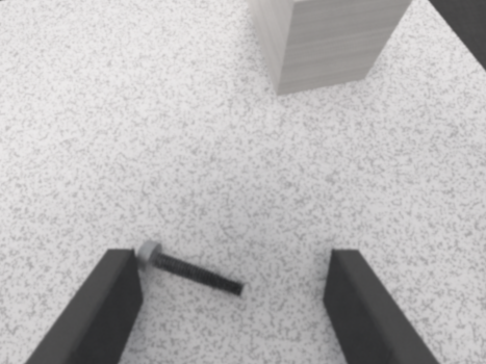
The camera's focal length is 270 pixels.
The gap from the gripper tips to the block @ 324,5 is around 9.3 cm.
